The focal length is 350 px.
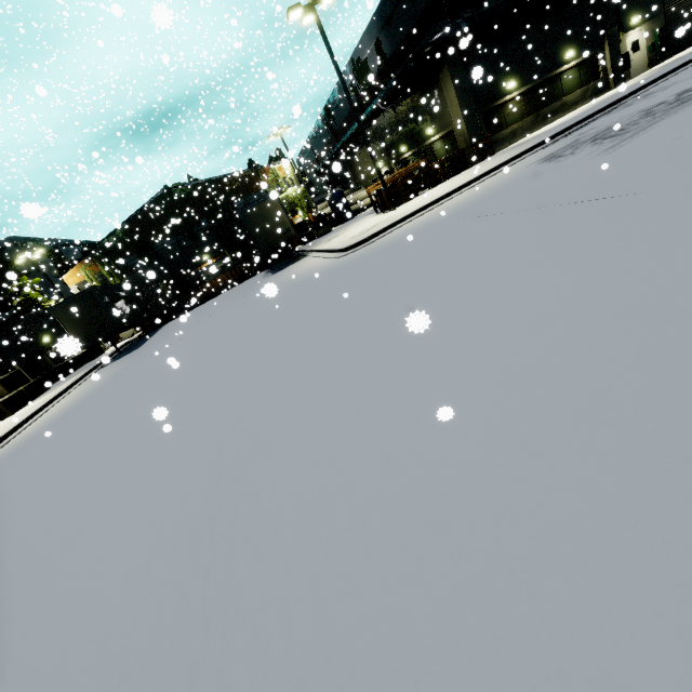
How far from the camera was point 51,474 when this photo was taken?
7098 mm

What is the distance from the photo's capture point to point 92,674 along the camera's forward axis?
2467 mm

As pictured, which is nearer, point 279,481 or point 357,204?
point 279,481

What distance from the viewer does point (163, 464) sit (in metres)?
4.99

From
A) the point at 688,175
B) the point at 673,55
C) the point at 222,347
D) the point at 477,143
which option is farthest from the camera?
the point at 673,55

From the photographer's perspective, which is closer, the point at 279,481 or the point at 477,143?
the point at 279,481

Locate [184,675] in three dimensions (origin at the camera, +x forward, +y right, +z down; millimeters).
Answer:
(2143, -1001, 2039)

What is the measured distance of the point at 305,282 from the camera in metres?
13.4

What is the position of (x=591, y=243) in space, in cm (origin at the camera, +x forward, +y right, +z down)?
(476, 338, -141)

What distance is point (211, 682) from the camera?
2.03 meters

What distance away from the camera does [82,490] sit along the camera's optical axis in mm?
5551

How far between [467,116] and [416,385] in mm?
22954

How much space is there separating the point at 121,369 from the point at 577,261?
59.8ft

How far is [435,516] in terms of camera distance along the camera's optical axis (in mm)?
2295

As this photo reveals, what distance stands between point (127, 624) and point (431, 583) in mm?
2482

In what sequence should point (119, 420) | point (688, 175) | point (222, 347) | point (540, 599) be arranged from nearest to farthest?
1. point (540, 599)
2. point (688, 175)
3. point (119, 420)
4. point (222, 347)

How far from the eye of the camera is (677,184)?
518 centimetres

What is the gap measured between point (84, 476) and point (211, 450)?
3240mm

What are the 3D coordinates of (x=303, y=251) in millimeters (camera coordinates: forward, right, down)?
(25859, -3192, -7071)

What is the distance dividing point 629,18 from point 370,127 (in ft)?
60.3

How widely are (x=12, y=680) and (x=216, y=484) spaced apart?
198cm

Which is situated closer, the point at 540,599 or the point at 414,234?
the point at 540,599

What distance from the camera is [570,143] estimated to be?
13.1 m
